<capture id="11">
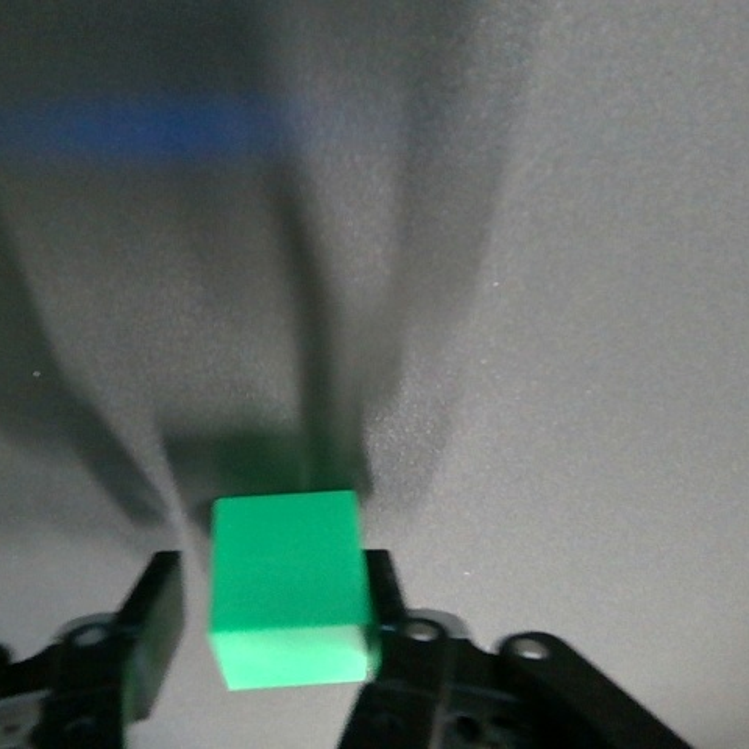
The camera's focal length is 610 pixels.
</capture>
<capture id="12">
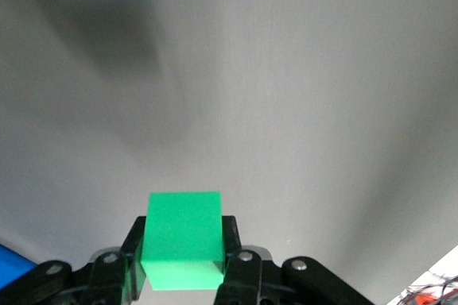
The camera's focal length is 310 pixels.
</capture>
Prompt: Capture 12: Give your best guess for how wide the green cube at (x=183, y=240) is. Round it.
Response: I'd put it at 3 cm.

